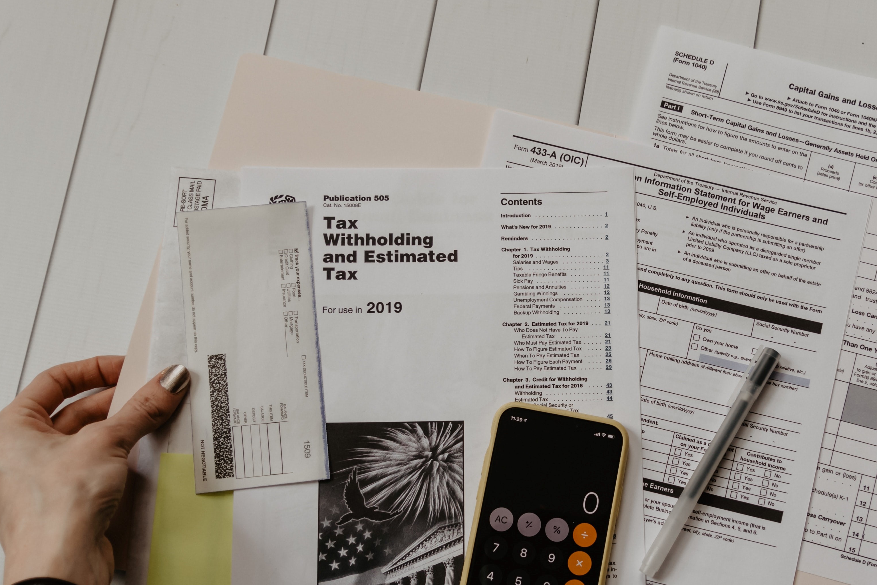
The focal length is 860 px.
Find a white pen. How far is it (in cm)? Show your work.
Position in the image: (711, 459)
Edge pixels: (646, 575), (772, 348)
Apparent span = √((772 - 646)² + (575 - 348)²) = 260 px
Physical span ≈ 13.9 cm
Depth = focal length · physical span / apparent span = 860 · 13.9 / 260 = 46.0 cm
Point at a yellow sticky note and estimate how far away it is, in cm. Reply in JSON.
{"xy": [189, 537], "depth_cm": 45.1}
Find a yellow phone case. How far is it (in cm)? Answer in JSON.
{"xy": [603, 560], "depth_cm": 45.0}
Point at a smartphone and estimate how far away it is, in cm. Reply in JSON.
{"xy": [538, 550], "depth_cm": 45.1}
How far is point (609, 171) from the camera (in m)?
0.48
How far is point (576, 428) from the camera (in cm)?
45.7
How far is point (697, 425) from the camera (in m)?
0.47
